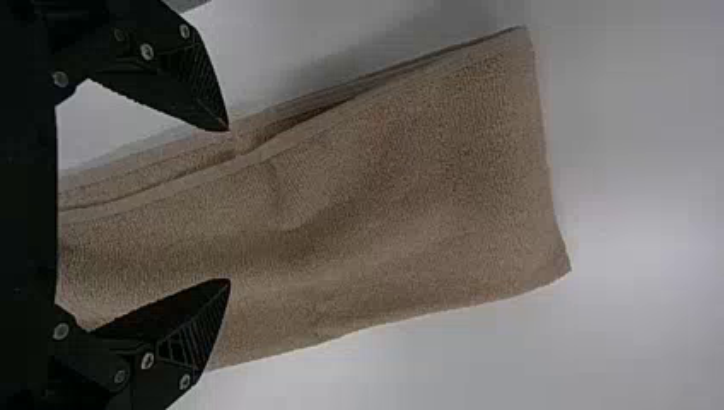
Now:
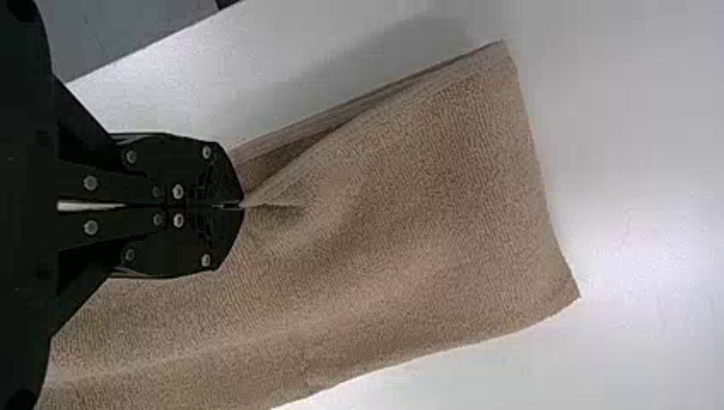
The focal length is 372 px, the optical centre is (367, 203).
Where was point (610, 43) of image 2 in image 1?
[619, 38]
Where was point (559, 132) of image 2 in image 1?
[563, 120]
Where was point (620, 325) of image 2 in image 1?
[605, 303]
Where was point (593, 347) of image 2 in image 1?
[578, 322]
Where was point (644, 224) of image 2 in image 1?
[635, 211]
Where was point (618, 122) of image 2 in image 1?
[620, 113]
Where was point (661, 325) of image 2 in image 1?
[642, 306]
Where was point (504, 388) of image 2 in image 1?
[494, 355]
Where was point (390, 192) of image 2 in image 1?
[402, 167]
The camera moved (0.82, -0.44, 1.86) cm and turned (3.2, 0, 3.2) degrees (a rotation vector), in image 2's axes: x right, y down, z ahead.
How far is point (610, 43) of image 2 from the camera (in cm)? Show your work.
Same point in image 1: (619, 38)
Lens distortion: small
Without the rotation = (619, 38) rotated by (-3.2, 0, -3.2) degrees = (604, 49)
Shift in x = 604 - 610 = -6 px, too small to triangulate
Depth ≈ 21.8 cm
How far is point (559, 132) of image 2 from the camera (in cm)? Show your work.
Same point in image 1: (563, 120)
Lens distortion: small
Without the rotation = (563, 120) rotated by (-3.2, 0, -3.2) degrees = (556, 131)
Shift in x = 556 - 559 = -3 px, too small to triangulate
Depth ≈ 23.2 cm
